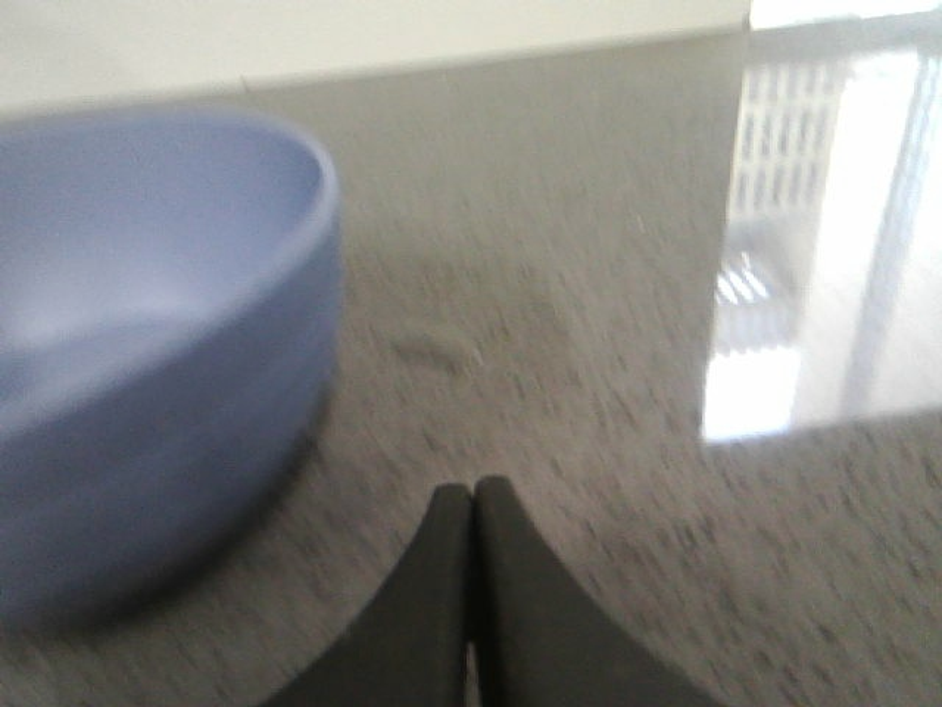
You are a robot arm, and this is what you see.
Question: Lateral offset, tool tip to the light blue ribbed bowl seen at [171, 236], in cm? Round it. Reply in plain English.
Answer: The arm's lateral step to align the jaws with the light blue ribbed bowl seen at [171, 236] is 9 cm to the left.

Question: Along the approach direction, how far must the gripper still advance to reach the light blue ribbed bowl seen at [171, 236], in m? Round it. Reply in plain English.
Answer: The along-axis distance from the fingertips to the light blue ribbed bowl seen at [171, 236] works out to 0.12 m.

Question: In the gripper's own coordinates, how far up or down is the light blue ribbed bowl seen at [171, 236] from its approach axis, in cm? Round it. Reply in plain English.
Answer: The gripper's vertical error to the light blue ribbed bowl seen at [171, 236], expressed in its own frame, is 2 cm up.

